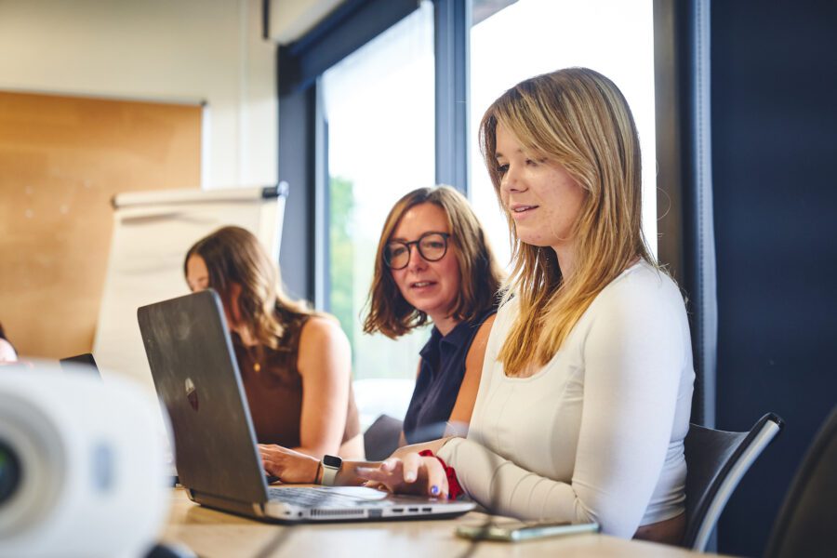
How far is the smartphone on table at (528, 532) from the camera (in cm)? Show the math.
Endpoints: (455, 531), (599, 531)
Real size ≈ 16.3 cm
Apparent size = 599 - 455 = 144 px
Focal length ≈ 830 px
Depth = focal length · real size / apparent size = 830 · 16.3 / 144 = 94.0 cm
